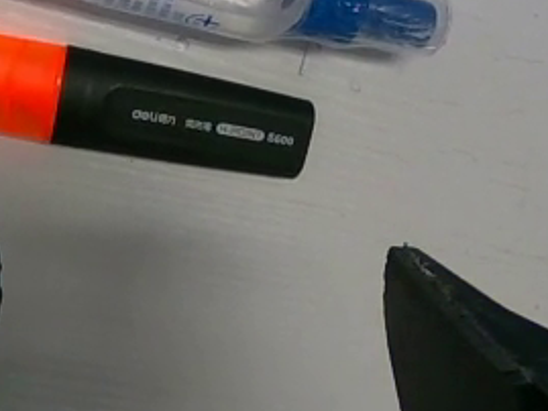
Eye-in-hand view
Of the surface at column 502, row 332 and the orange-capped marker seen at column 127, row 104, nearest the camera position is the surface at column 502, row 332.
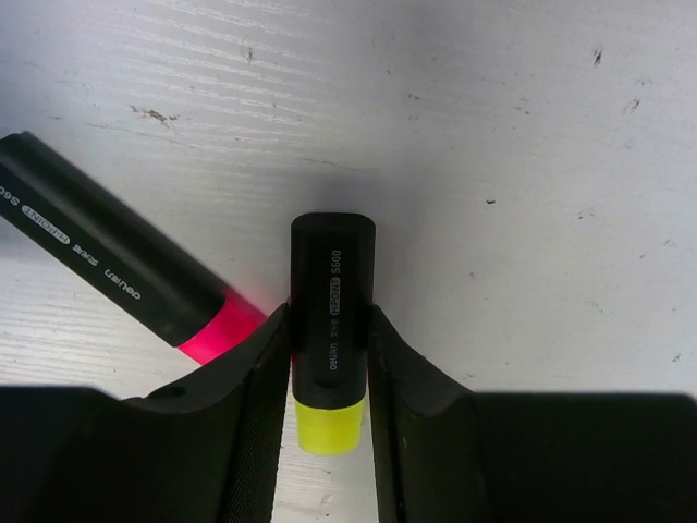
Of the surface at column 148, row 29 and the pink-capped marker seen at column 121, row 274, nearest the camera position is the surface at column 148, row 29.
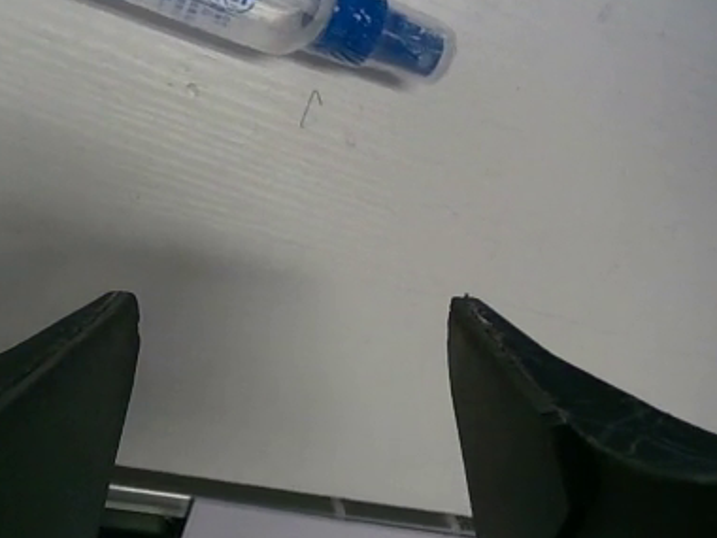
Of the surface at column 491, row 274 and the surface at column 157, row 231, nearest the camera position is the surface at column 157, row 231.
